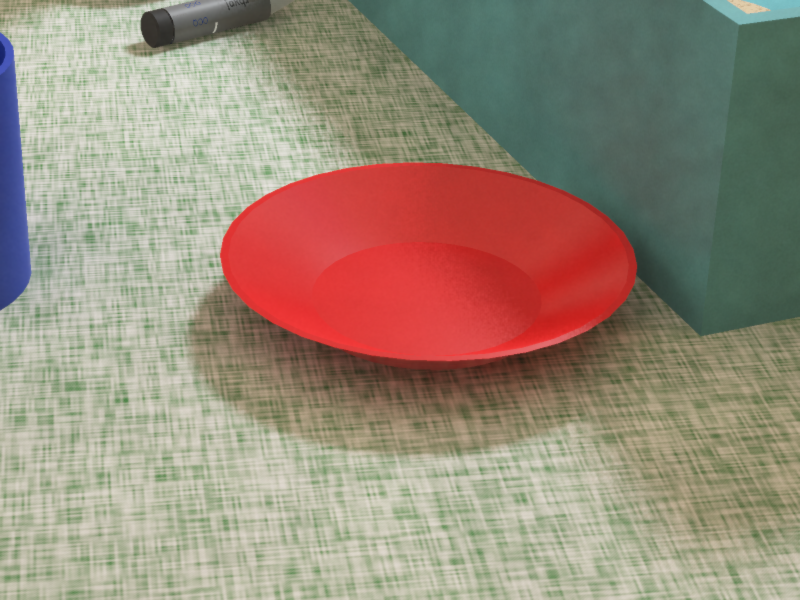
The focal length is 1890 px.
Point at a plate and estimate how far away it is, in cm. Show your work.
Location: (428, 263)
Edges: (221, 259), (635, 272)
Size in pixels = √((635 - 221)² + (272 - 259)²) = 414 px
True size ≈ 14.9 cm
Distance from the camera = focal length × true size / size in pixels = 1890 × 14.9 / 414 = 68.0 cm
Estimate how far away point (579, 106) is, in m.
0.74
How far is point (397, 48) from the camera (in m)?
0.92
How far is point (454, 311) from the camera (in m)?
0.69
